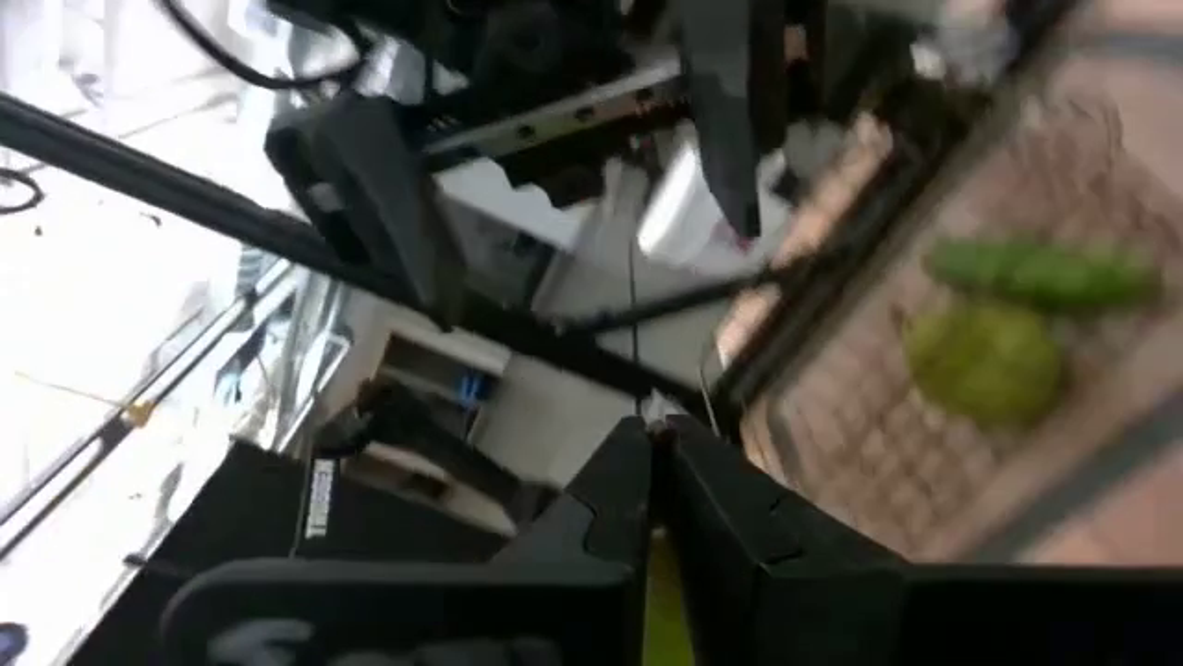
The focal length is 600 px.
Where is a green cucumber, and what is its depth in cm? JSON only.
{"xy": [1037, 274], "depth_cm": 35.3}
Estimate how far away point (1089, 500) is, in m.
0.31
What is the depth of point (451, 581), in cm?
3.4
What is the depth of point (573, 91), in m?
0.19
